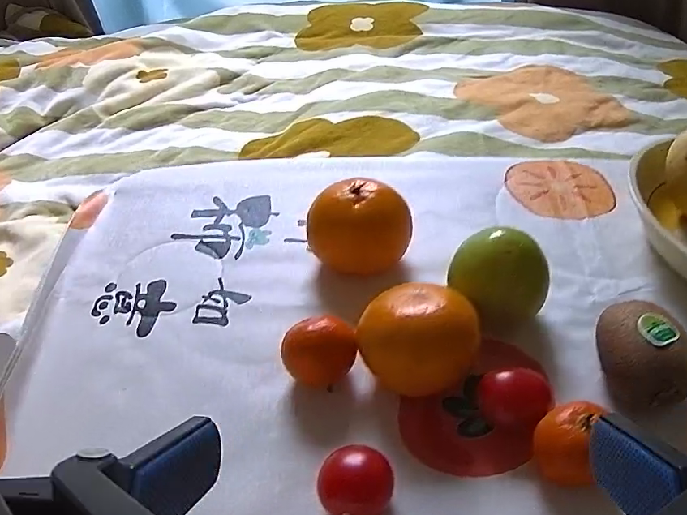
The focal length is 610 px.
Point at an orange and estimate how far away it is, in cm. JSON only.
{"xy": [417, 336], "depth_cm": 26.9}
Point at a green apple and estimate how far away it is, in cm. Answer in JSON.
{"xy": [498, 269], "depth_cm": 30.1}
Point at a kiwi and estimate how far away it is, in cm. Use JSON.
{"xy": [647, 354], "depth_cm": 26.6}
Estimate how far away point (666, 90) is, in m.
1.019
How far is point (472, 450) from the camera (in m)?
0.269
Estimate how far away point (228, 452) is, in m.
0.265
